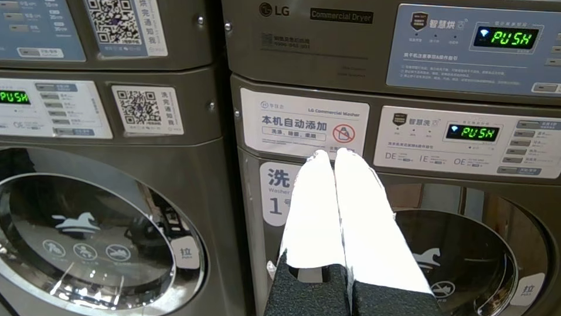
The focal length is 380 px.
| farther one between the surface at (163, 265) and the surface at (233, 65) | the surface at (163, 265) |
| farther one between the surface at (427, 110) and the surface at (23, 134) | the surface at (23, 134) |
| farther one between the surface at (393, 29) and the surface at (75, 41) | the surface at (75, 41) |
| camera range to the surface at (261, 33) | 52.1 cm |
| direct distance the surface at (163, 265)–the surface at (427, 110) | 69.3 cm |
